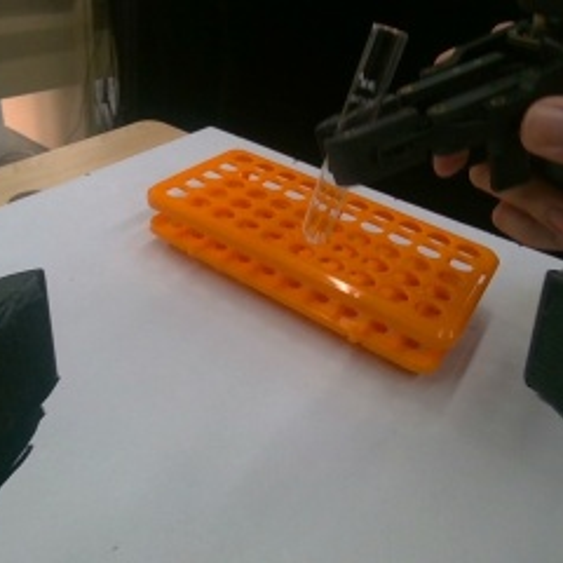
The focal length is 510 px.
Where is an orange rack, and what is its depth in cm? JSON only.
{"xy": [390, 285], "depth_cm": 32.6}
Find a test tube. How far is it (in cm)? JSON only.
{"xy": [388, 41], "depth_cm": 20.4}
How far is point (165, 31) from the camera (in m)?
1.35
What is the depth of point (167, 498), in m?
0.25
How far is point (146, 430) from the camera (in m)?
0.28
